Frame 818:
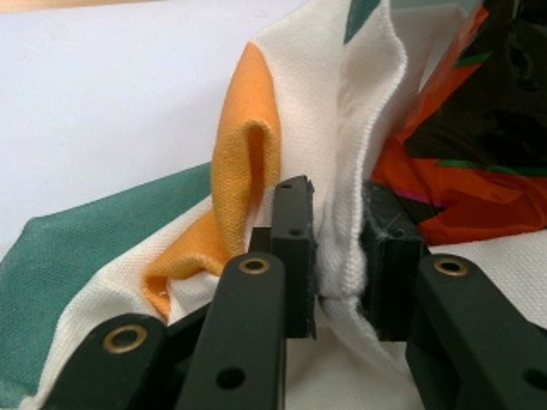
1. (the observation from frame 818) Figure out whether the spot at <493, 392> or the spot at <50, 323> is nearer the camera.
The spot at <493, 392>
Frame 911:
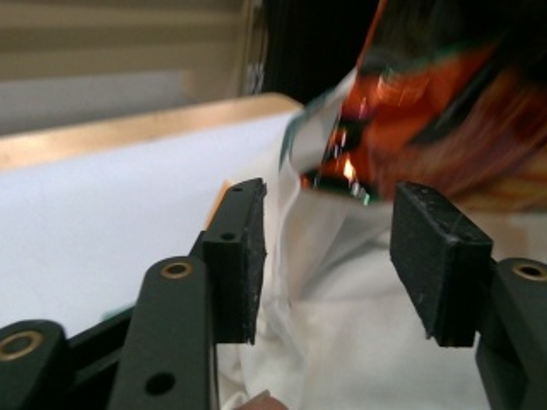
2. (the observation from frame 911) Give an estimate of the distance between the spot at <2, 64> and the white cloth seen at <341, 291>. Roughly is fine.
143 cm
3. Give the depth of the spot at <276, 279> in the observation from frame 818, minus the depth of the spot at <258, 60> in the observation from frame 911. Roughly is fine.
-173 cm
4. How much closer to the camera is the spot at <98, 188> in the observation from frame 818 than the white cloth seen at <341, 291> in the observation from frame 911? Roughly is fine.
9 cm
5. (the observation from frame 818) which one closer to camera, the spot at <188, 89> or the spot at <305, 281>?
The spot at <305, 281>
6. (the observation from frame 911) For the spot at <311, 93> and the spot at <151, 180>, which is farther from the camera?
The spot at <311, 93>
